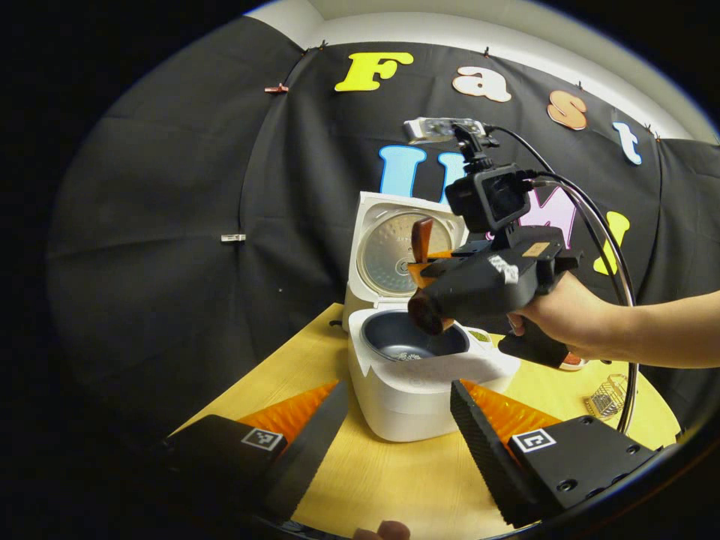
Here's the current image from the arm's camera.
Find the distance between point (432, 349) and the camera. About 474 millimetres.
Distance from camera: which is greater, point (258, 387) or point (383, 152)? Point (383, 152).
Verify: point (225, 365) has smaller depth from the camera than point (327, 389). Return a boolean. False
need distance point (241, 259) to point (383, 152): About 682 millimetres.
